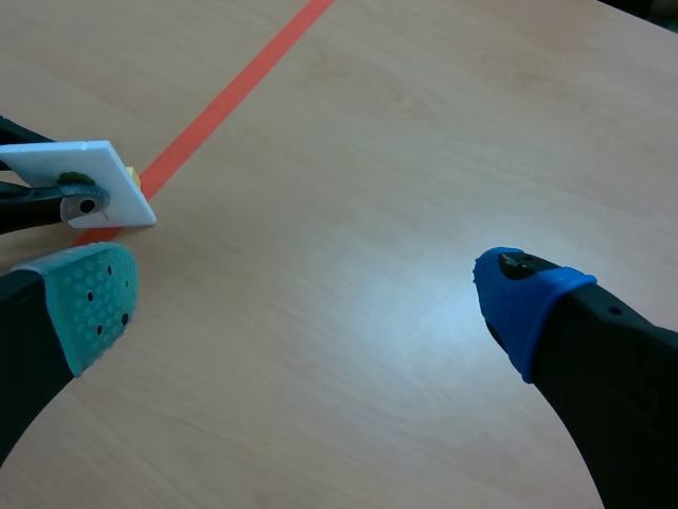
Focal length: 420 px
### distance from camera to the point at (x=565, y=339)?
8.1 cm

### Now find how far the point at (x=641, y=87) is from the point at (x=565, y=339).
49.4 cm

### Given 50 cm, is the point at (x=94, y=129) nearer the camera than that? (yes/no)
Yes

